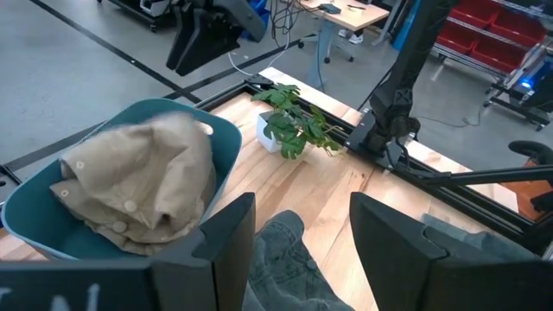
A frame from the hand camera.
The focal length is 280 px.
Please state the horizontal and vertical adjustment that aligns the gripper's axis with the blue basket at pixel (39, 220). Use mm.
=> The move is 275 mm left and 114 mm down.
